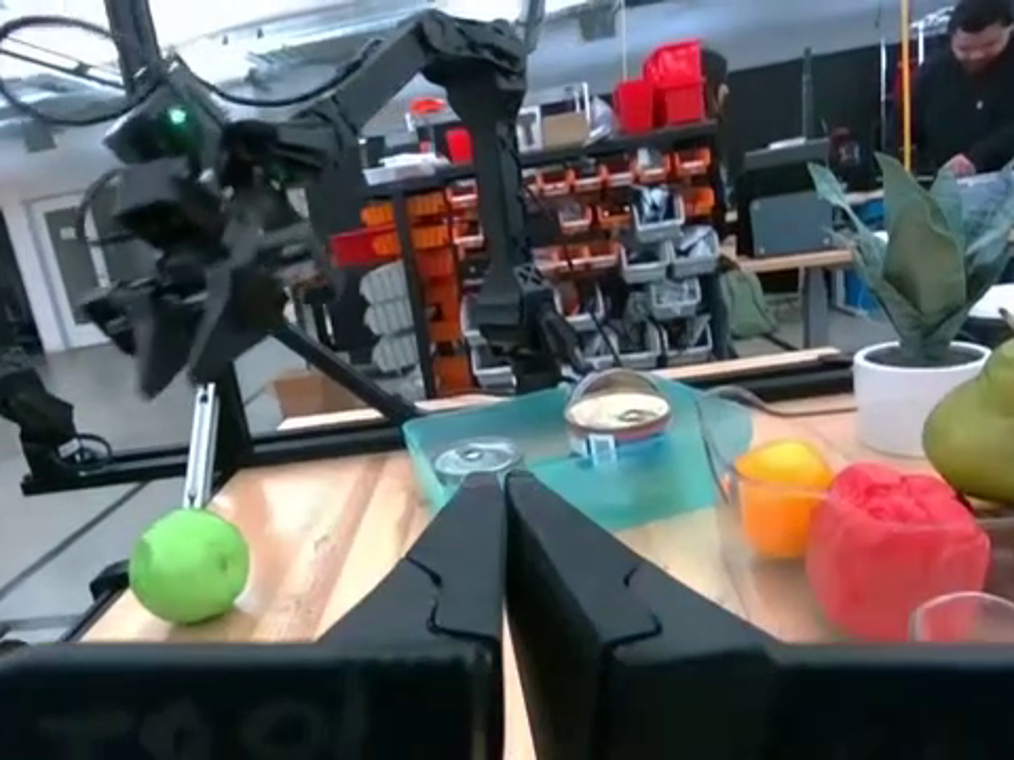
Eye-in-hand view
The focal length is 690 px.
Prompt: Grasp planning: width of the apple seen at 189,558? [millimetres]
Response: approx. 76mm

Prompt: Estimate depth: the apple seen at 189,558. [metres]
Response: approx. 0.466m

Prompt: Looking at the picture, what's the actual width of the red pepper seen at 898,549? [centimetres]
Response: approx. 8.1cm

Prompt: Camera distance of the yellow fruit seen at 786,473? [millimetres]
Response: approx. 409mm

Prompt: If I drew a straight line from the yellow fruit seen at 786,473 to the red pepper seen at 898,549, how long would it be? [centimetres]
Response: approx. 9.7cm

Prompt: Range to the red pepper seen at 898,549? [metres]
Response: approx. 0.315m

